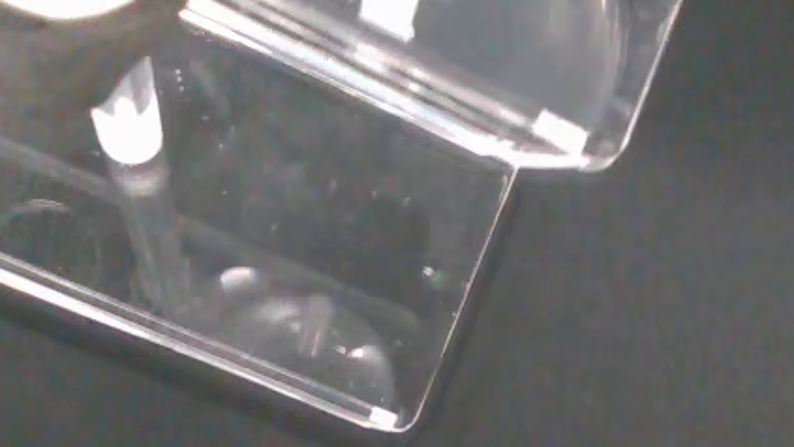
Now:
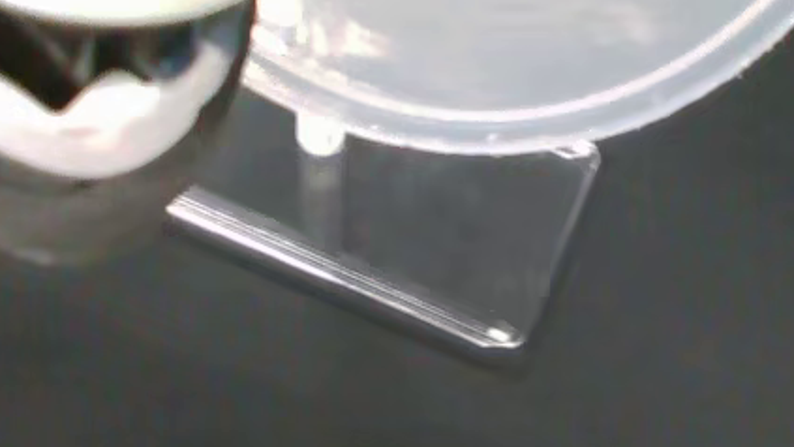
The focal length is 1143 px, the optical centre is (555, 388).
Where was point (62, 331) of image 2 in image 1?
out of view
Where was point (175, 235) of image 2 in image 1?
out of view
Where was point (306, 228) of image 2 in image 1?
[105, 270]
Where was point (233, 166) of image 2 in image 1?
out of view
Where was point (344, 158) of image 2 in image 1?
[163, 166]
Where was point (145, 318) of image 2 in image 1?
out of view
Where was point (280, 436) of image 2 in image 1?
out of view
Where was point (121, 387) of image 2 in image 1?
out of view
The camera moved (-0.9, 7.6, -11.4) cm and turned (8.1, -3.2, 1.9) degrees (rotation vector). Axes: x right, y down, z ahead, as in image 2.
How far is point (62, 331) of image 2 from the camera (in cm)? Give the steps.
Match in image 1: out of view, so can't triangulate
Depth by eye ≈ 39.9 cm
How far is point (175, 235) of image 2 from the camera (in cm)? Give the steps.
Match in image 1: out of view, so can't triangulate
Depth by eye ≈ 41.8 cm
